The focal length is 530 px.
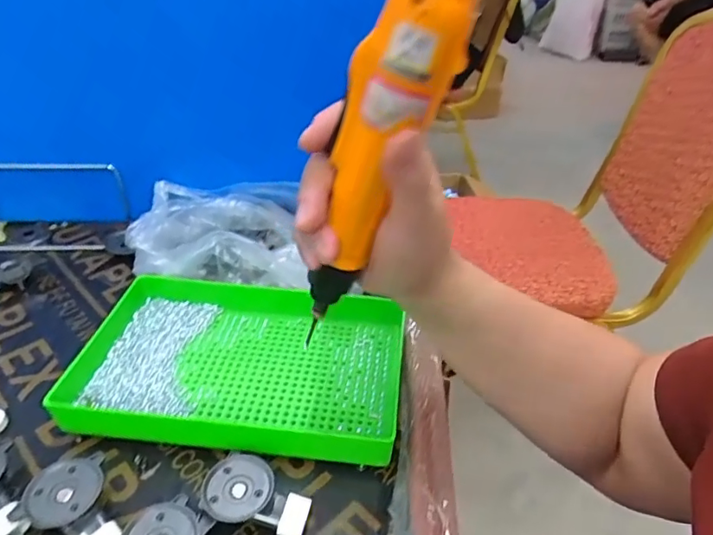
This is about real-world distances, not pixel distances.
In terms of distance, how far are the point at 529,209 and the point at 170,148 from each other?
2.961 feet

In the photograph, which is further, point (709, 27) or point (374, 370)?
point (709, 27)

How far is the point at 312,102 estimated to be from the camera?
1.526 ft

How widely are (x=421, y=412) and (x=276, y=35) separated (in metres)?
0.314

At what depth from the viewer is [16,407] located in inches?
16.30

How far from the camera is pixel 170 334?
45.7 centimetres

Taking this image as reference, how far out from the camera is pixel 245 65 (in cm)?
45.6

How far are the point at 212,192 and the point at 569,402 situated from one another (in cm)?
42.3

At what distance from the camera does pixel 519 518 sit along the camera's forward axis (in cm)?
101.9

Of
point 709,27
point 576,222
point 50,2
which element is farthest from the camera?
point 576,222

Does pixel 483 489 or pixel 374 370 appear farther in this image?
pixel 483 489

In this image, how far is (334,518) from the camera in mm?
346

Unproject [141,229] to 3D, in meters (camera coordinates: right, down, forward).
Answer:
(-0.202, -0.035, 0.505)

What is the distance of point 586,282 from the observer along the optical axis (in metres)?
1.011

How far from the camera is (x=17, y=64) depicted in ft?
1.725

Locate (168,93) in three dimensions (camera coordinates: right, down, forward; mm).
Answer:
(-181, -168, 514)

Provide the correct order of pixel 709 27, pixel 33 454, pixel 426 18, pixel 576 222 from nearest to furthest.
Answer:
pixel 426 18, pixel 33 454, pixel 709 27, pixel 576 222

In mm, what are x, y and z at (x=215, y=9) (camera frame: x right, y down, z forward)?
(-110, -202, 418)

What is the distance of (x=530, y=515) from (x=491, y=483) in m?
0.091

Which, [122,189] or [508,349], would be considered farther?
[122,189]

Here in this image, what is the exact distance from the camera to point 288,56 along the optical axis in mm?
424

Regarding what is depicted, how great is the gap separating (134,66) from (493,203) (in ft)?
3.007

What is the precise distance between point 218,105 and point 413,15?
33.5cm
